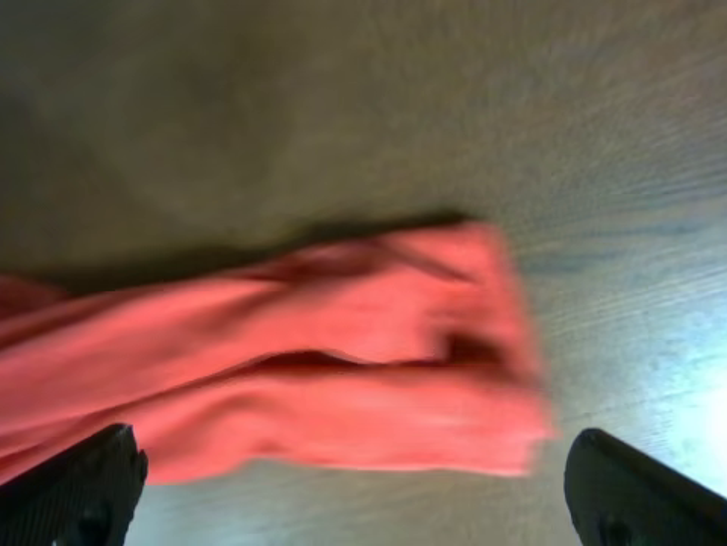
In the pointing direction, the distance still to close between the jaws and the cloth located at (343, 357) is 14 centimetres.
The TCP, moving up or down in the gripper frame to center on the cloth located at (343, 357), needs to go 7 centimetres down.
